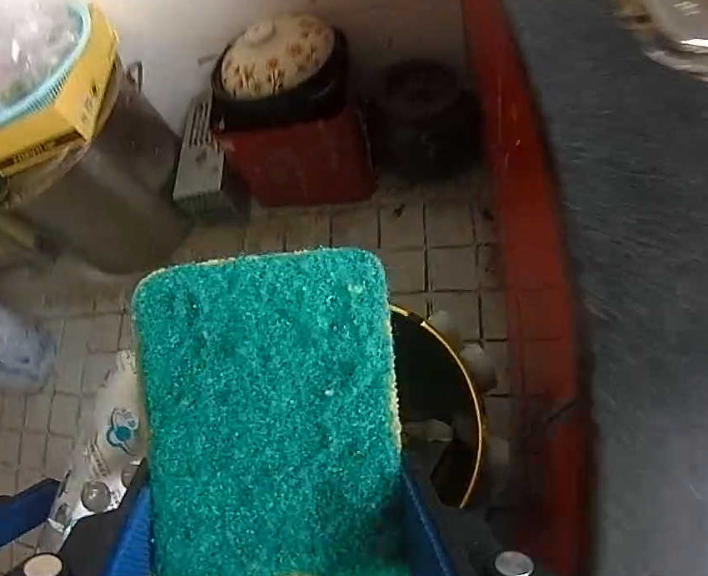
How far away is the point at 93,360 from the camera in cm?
110.3

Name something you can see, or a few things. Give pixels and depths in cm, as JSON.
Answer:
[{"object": "sponge", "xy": [269, 431], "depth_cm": 10.2}]

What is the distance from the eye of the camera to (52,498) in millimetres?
176

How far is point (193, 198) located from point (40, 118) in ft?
1.26

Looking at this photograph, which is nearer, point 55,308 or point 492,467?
point 492,467

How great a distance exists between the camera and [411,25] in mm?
938

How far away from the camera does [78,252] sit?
106.3 cm

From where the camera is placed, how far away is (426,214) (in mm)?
1064

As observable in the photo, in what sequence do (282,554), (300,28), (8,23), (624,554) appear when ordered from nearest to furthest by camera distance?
(282,554), (624,554), (8,23), (300,28)

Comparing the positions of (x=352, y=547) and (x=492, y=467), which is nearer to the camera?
(x=352, y=547)

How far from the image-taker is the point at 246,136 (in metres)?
0.90

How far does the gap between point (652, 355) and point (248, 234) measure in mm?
1060

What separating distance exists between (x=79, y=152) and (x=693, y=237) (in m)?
0.93

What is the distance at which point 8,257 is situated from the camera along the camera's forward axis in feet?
3.73

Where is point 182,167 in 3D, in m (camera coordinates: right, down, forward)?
(-0.366, -0.271, 1.056)

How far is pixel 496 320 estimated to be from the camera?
947 millimetres

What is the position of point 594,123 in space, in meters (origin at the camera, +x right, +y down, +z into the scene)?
(0.093, -0.064, 0.174)
